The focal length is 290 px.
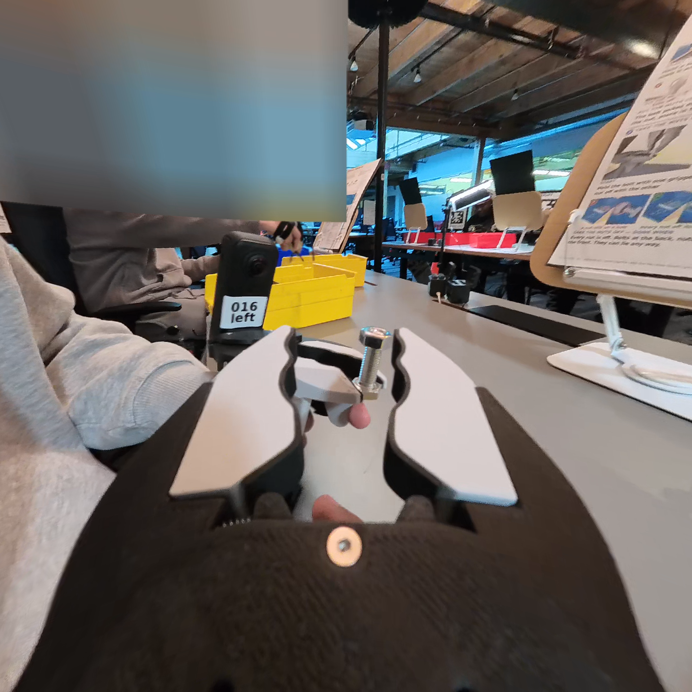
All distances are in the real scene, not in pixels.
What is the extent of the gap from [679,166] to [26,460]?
2.232ft

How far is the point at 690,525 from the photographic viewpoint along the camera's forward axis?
20.8 centimetres

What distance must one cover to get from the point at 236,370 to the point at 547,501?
0.300ft

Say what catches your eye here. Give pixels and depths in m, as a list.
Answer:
- table [561, 430]: 0.305 m
- nut [371, 391]: 0.161 m
- bolt [371, 359]: 0.157 m

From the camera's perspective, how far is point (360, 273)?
3.410 feet

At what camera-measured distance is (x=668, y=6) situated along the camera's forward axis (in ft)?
9.465

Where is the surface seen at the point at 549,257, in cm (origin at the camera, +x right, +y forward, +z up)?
(28.9, 41.3, 12.5)

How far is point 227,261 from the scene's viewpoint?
0.752 ft

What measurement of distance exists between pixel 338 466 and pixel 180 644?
0.784 feet

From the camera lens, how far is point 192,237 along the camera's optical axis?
0.881 meters

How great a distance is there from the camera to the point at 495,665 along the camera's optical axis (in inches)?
1.53

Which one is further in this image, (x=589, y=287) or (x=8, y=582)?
(x=589, y=287)

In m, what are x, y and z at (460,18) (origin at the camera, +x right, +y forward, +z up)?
(1.307, 3.306, 3.733)

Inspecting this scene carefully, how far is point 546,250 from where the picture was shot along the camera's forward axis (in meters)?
0.418

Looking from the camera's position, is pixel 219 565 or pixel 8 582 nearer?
pixel 219 565

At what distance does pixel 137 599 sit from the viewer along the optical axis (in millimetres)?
44

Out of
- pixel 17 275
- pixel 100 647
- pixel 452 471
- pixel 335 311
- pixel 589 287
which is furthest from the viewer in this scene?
pixel 335 311

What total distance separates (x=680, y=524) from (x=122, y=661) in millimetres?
332
